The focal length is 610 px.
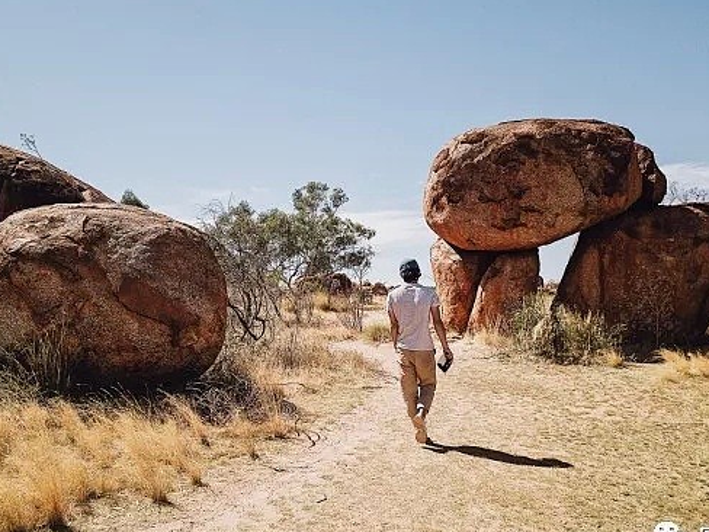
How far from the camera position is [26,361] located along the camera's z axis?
254 inches

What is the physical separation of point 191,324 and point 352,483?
3003 millimetres

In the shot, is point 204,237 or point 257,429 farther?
point 204,237

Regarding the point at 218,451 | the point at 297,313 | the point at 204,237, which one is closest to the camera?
the point at 218,451

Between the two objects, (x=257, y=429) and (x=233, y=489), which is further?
(x=257, y=429)

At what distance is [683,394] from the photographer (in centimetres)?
802

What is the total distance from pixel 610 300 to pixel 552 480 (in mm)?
7798

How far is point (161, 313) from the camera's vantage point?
6.72 m

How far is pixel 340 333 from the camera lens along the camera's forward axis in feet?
48.8

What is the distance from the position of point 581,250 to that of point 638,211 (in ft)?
4.53

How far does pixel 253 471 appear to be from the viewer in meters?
5.10

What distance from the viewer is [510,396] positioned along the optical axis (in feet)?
27.1

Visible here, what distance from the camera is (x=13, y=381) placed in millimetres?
6265

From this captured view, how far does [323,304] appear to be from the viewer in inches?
847

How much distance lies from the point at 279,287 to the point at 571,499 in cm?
1238

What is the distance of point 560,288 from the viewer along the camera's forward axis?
12.4m

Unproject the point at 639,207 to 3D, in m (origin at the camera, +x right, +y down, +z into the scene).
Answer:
(5.88, -1.21, 12.71)

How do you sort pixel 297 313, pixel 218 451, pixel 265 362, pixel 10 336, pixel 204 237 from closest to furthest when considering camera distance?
pixel 218 451 < pixel 10 336 < pixel 204 237 < pixel 265 362 < pixel 297 313

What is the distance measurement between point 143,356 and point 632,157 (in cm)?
1010

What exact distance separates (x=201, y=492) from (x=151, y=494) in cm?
38

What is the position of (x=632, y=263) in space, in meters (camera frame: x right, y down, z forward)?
(5.32, -0.04, 11.79)

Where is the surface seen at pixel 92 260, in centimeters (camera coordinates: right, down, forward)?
(-289, -5, 658)

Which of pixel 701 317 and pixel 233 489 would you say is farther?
pixel 701 317
